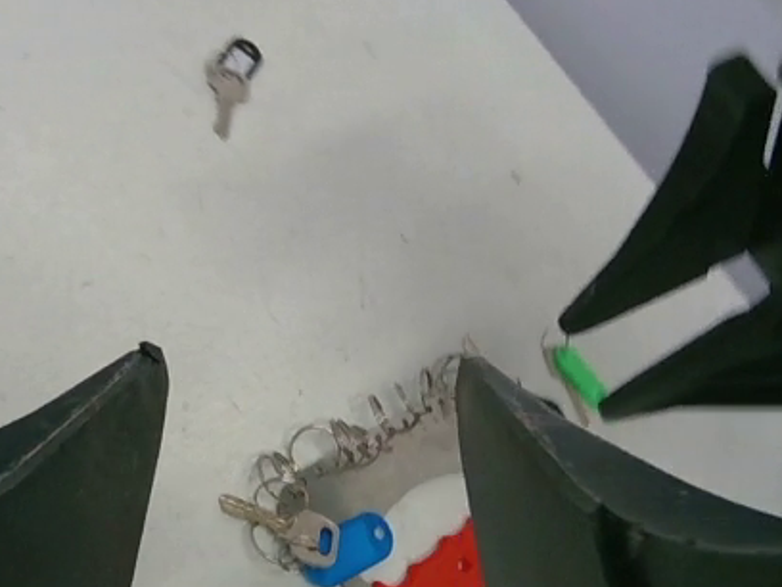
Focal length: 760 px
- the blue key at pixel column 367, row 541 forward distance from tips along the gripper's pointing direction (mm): 39
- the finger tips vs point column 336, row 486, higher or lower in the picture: higher
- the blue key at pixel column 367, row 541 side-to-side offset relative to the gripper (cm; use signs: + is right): +2.0
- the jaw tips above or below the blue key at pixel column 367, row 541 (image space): above
